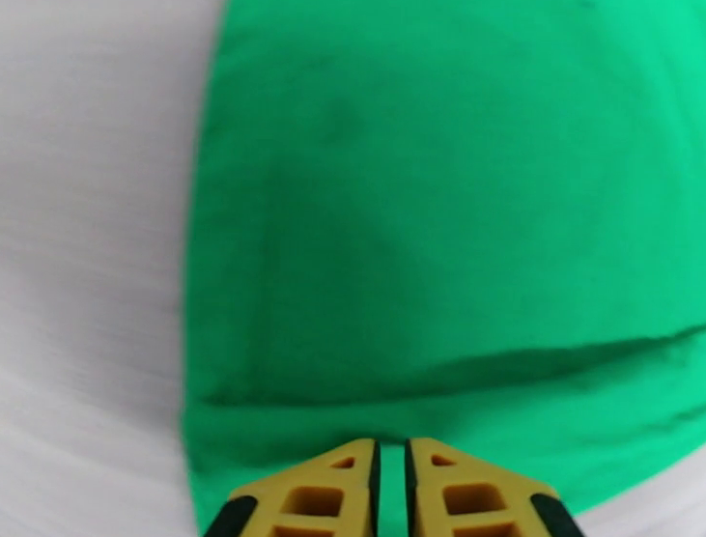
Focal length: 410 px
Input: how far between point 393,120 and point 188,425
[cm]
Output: 9.6
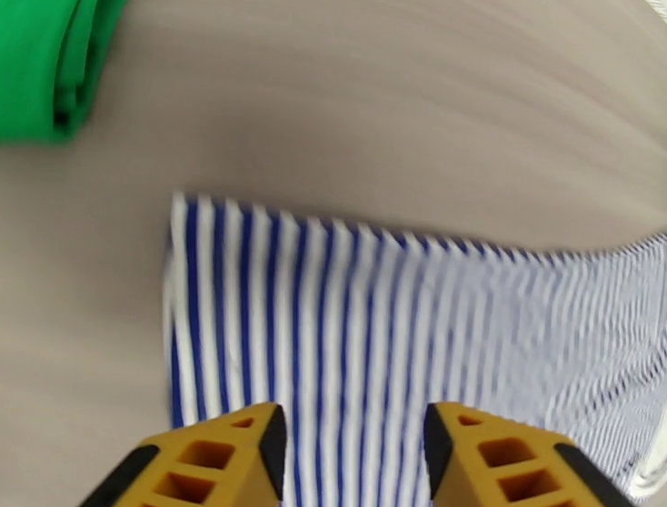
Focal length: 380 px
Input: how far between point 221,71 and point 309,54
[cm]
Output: 3.5
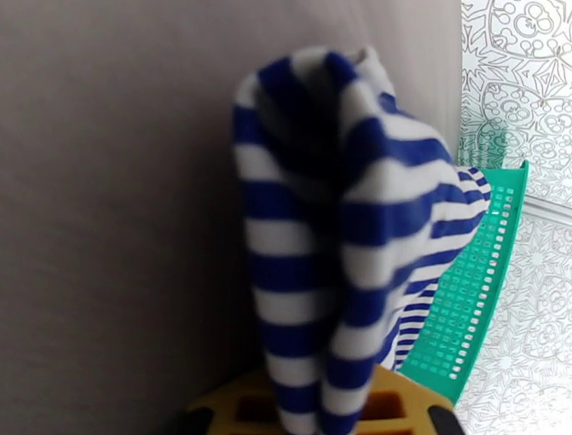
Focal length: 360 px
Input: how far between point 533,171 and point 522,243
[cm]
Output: 18.9
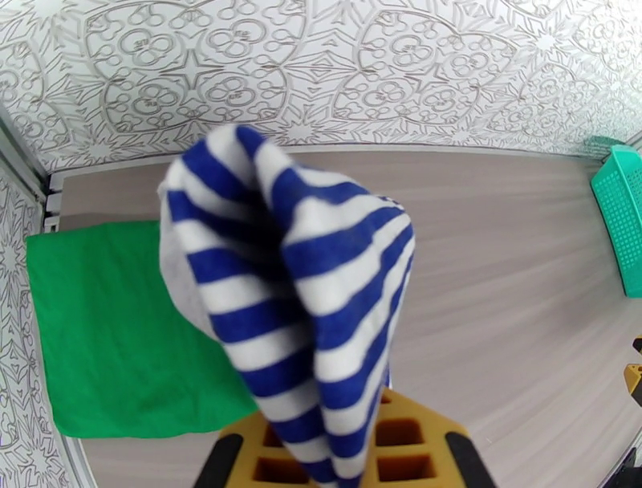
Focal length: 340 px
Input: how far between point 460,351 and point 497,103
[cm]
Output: 32.1
